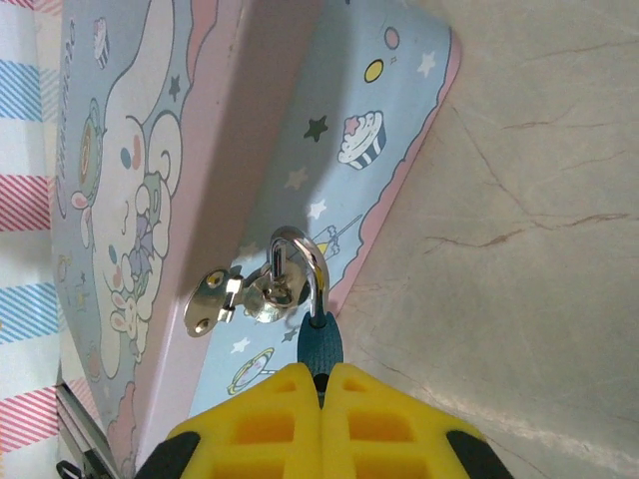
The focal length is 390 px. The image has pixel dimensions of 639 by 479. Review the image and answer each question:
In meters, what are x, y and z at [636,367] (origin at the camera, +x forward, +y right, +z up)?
(0.090, 0.074, -0.029)

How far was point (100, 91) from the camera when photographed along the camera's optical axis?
4.92 inches

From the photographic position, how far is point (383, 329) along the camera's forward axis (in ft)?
0.468

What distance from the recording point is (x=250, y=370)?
0.447 feet

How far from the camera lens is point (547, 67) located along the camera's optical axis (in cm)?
9.9

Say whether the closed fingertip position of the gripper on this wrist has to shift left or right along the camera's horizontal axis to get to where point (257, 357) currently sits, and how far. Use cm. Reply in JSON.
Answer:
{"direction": "left", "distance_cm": 2.1}

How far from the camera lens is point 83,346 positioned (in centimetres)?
16.6

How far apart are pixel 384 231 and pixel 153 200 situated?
0.254ft

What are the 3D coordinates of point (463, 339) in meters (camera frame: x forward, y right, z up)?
(0.120, 0.046, -0.030)

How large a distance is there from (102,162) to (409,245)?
106 millimetres

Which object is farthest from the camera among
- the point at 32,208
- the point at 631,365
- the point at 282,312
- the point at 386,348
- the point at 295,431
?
the point at 32,208

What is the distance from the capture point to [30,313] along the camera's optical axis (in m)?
0.626

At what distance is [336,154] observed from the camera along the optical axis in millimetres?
102

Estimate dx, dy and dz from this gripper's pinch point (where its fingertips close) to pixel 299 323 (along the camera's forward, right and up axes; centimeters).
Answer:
(4.4, -0.7, 0.6)

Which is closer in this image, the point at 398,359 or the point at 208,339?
the point at 208,339

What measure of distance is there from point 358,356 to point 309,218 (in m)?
0.069

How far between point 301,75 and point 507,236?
71mm

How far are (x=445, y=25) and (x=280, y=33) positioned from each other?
59mm

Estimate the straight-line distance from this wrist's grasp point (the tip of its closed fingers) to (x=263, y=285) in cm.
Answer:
3.1

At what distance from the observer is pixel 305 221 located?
0.361 feet

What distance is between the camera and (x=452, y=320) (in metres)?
0.123

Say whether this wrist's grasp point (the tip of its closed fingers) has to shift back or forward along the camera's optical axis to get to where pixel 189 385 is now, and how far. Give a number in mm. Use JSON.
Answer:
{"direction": "forward", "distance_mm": 25}

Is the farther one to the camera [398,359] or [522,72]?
[398,359]

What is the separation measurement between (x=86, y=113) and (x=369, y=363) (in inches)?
5.42

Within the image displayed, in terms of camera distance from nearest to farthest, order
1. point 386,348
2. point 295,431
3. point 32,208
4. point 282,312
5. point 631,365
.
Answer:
point 295,431, point 631,365, point 282,312, point 386,348, point 32,208

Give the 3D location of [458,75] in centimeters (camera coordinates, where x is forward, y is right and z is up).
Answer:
(11.5, 4.3, 4.9)

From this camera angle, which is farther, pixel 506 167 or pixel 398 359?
pixel 398 359
